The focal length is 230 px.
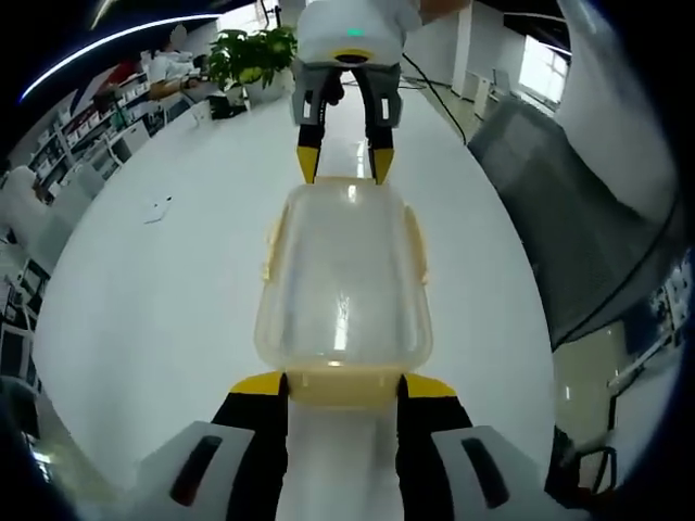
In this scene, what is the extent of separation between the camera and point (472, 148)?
39.9 centimetres

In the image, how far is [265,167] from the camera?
35.3cm

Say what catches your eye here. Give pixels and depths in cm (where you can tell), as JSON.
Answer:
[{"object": "white table", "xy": [141, 315]}, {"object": "container", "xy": [342, 277], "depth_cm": 18.7}, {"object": "small white scrap", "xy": [159, 208], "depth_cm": 32.0}, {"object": "leafy green potted plant", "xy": [252, 52]}]

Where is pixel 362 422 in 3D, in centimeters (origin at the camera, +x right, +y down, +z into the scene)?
(1.5, 12.9, 16.0)

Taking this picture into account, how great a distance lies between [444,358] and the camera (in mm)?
185

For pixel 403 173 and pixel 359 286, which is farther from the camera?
pixel 403 173

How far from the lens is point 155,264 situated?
25.1 centimetres

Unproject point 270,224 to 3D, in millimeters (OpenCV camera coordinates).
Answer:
(-92, -56, 277)

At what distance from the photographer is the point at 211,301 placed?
221mm

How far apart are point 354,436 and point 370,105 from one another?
28.9cm

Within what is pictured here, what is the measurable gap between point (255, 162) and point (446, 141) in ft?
1.30

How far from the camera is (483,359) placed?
18.0 cm

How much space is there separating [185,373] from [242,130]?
21.93 inches

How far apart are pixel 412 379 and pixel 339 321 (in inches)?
3.33

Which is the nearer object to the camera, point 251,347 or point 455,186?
point 251,347

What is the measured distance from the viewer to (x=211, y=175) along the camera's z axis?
0.36m

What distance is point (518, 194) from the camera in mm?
326

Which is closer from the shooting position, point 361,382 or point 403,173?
point 361,382
